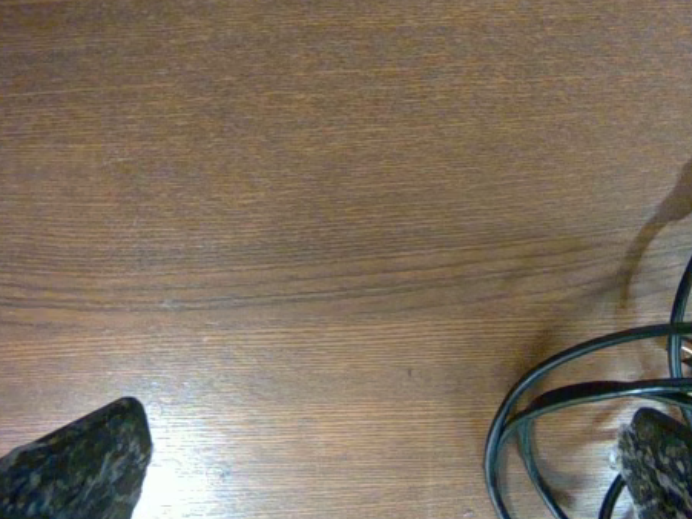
Q: Is the distance from the camera to the spot at pixel <678, 441> smaller than the distance from the camera to the spot at pixel <619, 456>?
A. No B. Yes
A: B
Q: Is the distance from the camera to the spot at pixel <237, 352> smaller than the distance from the camera to the spot at pixel <484, 28>?
A. No B. Yes
A: A
Q: How far back from the lens is the spot at pixel <2, 165>?
A. 17.7 centimeters B. 28.5 centimeters
A: B
Q: Not the pixel distance, the real one: how far is the spot at pixel <484, 28> from the spot at pixel <514, 430>?
A. 21.5 centimeters B. 11.1 centimeters
A: A
Q: camera to the spot at pixel <514, 430> distance pls
A. 27.0 centimeters B. 41.8 centimeters
A: A
Q: For this image, determine the depth of the spot at pixel <540, 495>.
A. 27.1 centimeters B. 50.4 centimeters
A: A
Q: Distance of the spot at pixel <619, 456> relative to the spot at pixel <678, 441>?
A. 13.7 centimeters B. 23.1 centimeters
A: B
